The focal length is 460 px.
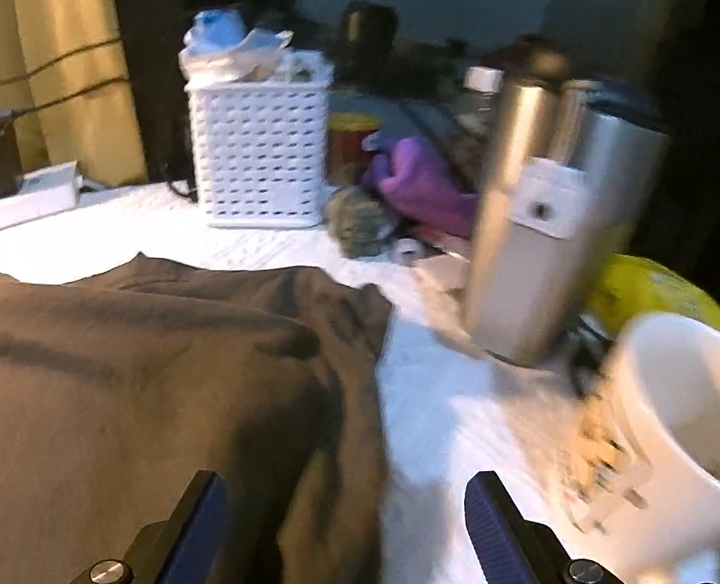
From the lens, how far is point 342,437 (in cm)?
18.8

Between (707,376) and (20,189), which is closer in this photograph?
(707,376)

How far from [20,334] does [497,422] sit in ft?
0.926

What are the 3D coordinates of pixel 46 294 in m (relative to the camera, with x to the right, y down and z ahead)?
(-0.205, -0.005, 0.252)

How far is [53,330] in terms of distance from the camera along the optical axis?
0.759 ft

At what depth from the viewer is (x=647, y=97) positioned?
6.41 inches

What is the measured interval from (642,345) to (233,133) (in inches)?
11.02

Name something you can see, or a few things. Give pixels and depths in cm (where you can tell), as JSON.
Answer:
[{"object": "white mug", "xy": [688, 450]}, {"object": "white basket", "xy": [261, 158], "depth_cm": 31.6}]

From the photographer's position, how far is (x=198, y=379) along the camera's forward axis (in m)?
0.198

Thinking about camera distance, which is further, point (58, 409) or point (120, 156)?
point (120, 156)

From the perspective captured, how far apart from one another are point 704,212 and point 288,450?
77.0 centimetres

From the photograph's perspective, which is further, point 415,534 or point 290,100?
point 290,100

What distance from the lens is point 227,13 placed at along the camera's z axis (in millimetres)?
277

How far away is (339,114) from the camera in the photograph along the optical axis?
41.5cm

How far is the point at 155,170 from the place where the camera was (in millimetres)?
412

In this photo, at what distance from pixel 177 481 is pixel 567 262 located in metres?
0.189

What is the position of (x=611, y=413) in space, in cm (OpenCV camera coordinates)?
(9.2, 4.1, 14.4)

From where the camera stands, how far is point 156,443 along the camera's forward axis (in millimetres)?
182
